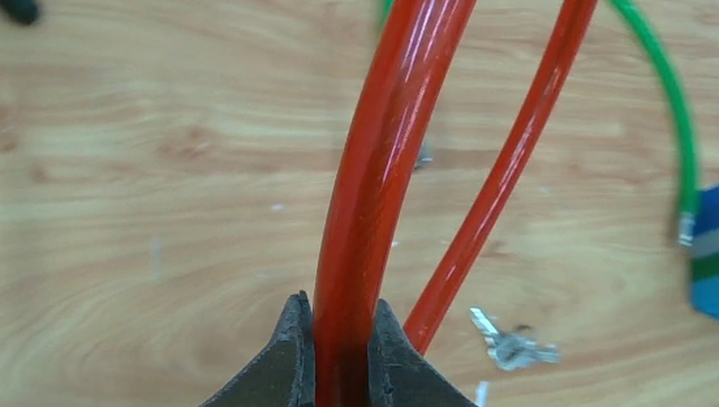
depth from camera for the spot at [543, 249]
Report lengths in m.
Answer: around 0.379 metres
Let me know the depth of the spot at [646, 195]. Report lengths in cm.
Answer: around 44.4 centimetres
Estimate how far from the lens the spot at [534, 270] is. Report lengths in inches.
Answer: around 14.5 inches
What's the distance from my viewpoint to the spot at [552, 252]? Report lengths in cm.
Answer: around 38.1 centimetres
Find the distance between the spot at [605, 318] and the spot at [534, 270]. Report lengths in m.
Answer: around 0.064 metres
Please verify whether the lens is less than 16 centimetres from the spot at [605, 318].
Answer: no
